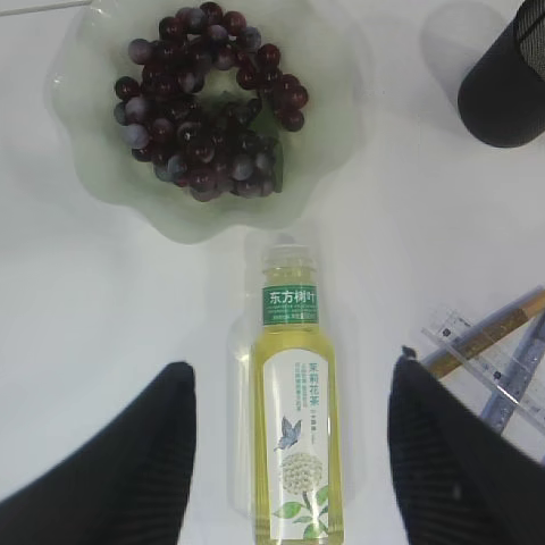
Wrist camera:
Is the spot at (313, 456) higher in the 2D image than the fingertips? No.
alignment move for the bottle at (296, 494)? I'd say 0.005m right and 0.200m down.
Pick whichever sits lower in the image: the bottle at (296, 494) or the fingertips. The bottle at (296, 494) is lower in the image.
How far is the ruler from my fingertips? 0.362m in a straight line.
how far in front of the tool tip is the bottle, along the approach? Around 0.179m forward.
